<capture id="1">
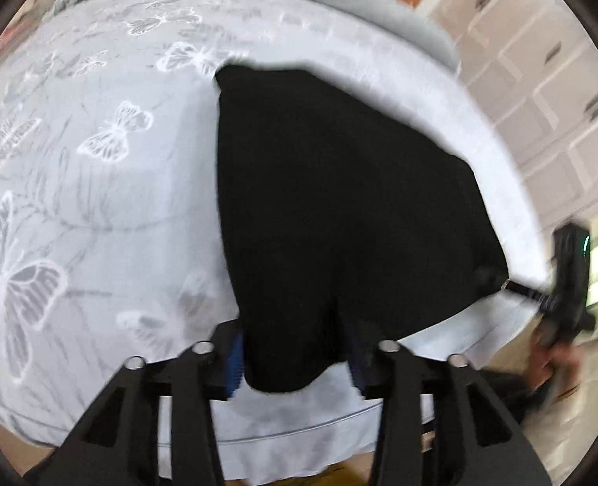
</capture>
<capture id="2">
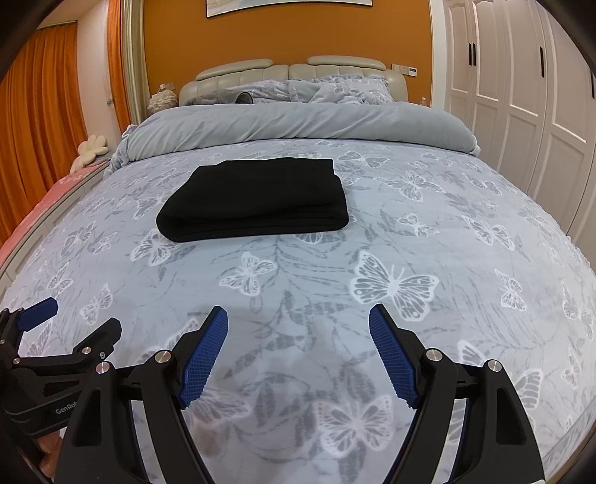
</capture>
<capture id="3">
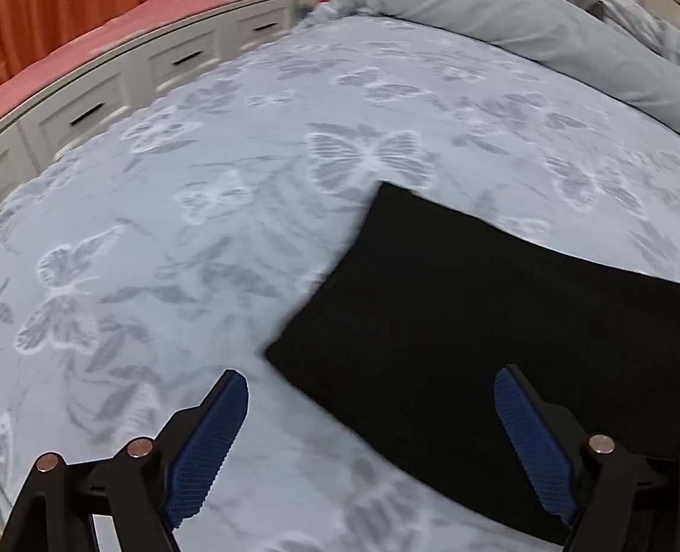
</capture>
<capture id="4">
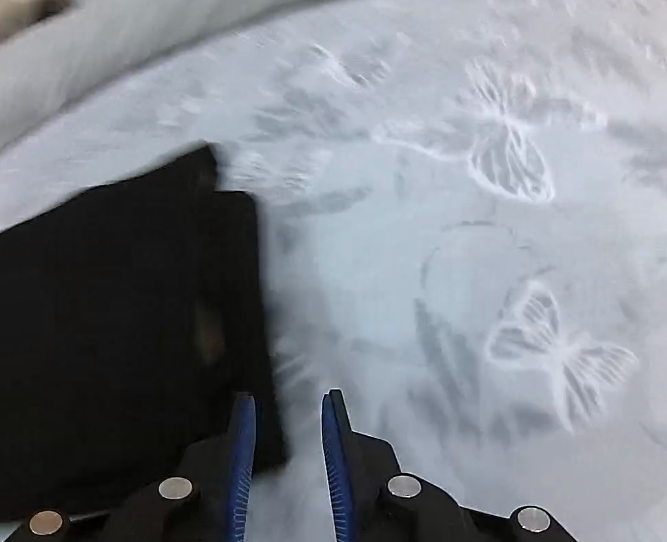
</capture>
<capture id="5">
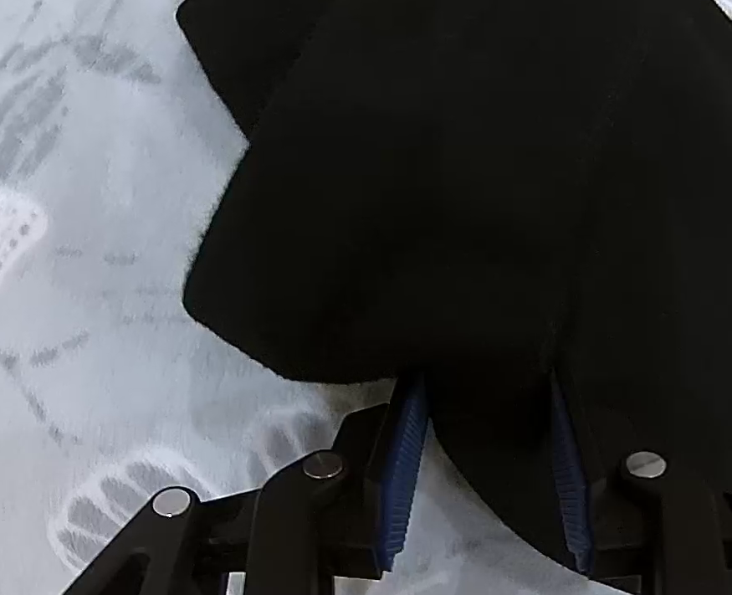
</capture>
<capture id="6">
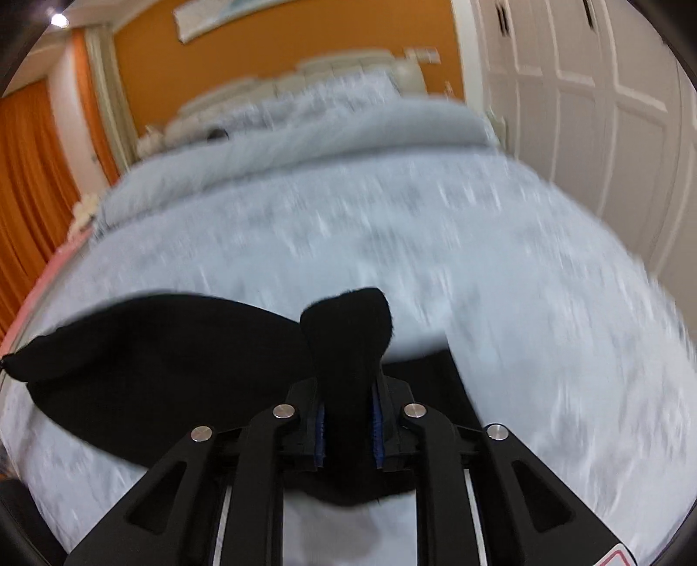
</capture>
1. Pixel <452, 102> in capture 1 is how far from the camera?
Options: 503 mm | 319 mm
503 mm
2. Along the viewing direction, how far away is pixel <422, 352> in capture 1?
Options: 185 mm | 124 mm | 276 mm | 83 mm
185 mm
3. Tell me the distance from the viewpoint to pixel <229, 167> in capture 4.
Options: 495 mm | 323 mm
323 mm
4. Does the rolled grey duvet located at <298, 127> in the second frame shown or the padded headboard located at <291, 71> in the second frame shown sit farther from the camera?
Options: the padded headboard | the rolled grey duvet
the padded headboard
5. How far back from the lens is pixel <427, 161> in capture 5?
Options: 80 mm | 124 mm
124 mm
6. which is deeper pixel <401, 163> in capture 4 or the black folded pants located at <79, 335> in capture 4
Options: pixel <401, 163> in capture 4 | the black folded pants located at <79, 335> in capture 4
pixel <401, 163> in capture 4
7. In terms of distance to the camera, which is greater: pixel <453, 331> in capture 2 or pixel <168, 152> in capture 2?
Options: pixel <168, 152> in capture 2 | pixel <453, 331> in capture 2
pixel <168, 152> in capture 2
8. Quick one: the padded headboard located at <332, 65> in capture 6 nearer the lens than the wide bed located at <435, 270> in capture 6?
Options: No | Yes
No
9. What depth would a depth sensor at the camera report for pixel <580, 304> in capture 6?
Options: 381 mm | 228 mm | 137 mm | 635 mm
228 mm
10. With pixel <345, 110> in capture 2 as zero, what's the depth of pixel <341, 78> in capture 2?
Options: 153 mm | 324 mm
324 mm
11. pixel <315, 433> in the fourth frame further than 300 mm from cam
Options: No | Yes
No
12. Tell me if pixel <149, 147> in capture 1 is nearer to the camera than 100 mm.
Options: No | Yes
No
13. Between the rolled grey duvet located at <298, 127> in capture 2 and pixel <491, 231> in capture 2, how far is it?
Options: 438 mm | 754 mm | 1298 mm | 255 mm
754 mm
